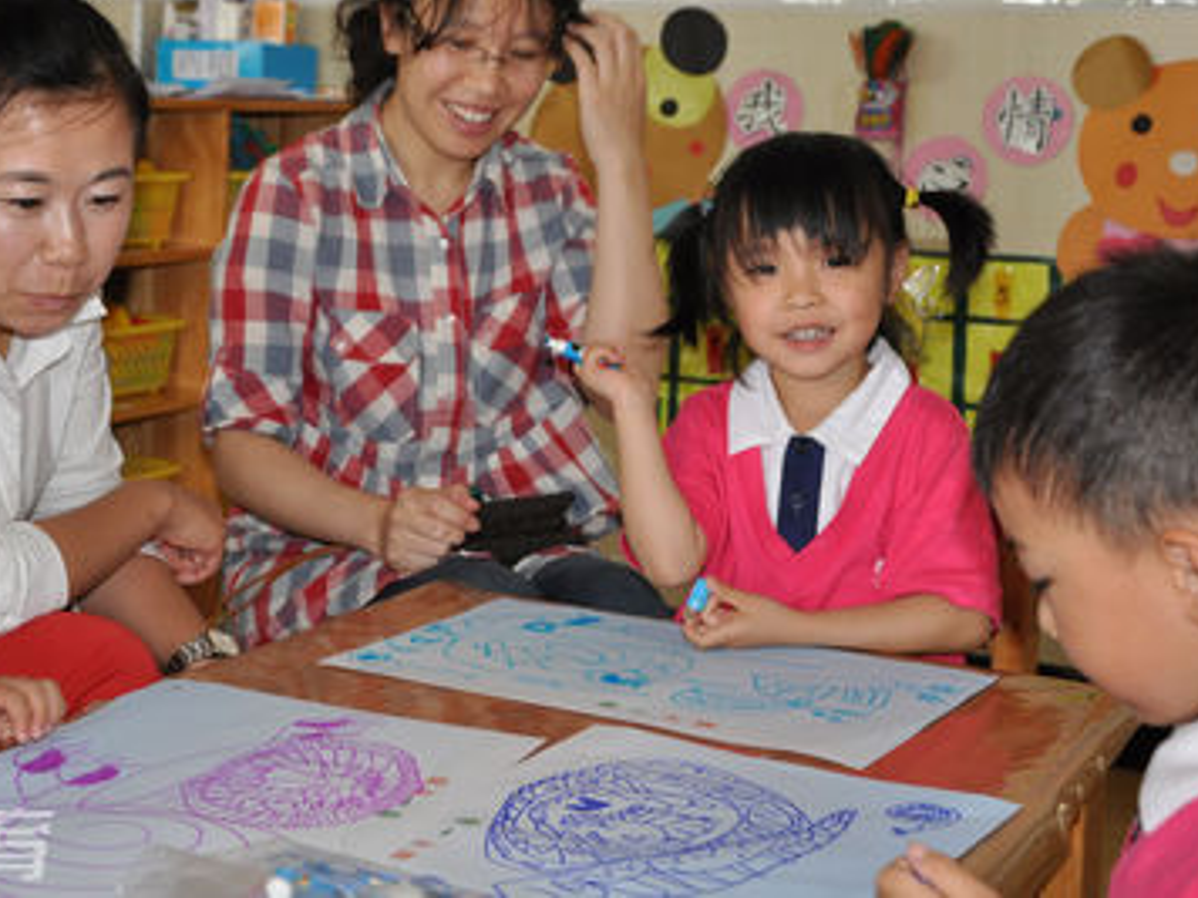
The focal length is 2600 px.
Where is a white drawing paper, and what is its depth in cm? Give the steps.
Location: (674, 681)
Edge pixels: (324, 660), (984, 687)
Size in the image = sqrt((984 - 324)^2 + (687 - 660)^2) = 661 px
Real size ≈ 47.1 cm
Distance from the camera = focal length * real size / size in the image = 2600 * 47.1 / 661 = 185.3 cm
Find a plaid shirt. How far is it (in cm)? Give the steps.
Location: (395, 348)
Edge pixels: (274, 637), (503, 139)
Size in the image = sqrt((503 - 274)^2 + (637 - 139)^2) = 548 px
Real size ≈ 50.7 cm
Distance from the camera = focal length * real size / size in the image = 2600 * 50.7 / 548 = 240.5 cm
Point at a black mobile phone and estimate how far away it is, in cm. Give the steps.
Location: (523, 526)
Edge pixels: (459, 546), (570, 506)
Size in the image = sqrt((570 - 459)^2 + (546 - 506)^2) = 118 px
Real size ≈ 10.3 cm
Distance from the camera = focal length * real size / size in the image = 2600 * 10.3 / 118 = 226.9 cm
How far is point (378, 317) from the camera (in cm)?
240.0
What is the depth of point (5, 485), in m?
2.133
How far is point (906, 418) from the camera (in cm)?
217.5
